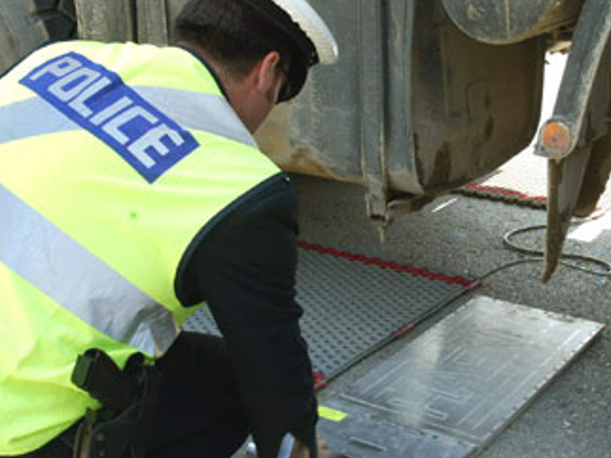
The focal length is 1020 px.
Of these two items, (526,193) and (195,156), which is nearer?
(195,156)

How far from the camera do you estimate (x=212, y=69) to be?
218cm

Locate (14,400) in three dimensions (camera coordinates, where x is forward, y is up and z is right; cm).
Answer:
(199, -33, -55)

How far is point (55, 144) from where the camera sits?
197cm

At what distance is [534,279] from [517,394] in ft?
2.89

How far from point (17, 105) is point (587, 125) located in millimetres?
1274

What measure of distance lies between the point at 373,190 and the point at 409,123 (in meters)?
0.26

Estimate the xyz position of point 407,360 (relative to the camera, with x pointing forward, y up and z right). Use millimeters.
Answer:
(3134, -407, 317)

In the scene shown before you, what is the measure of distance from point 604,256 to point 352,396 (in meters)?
1.36

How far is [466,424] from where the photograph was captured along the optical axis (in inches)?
109

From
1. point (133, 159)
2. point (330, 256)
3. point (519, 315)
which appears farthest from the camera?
point (330, 256)

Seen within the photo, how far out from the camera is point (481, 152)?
117 inches

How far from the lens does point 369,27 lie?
8.90ft

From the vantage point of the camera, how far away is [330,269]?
12.7 ft

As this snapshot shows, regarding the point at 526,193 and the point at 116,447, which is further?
the point at 526,193

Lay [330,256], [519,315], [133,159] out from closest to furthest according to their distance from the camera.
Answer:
1. [133,159]
2. [519,315]
3. [330,256]

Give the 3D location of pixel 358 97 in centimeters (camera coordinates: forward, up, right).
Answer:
(283, 37, 15)

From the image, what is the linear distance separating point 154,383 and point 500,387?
1267 mm

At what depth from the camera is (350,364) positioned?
3.15m

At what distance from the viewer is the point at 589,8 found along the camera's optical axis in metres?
2.23

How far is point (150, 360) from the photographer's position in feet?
6.67

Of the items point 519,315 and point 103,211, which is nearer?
point 103,211

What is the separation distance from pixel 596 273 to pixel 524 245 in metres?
0.38
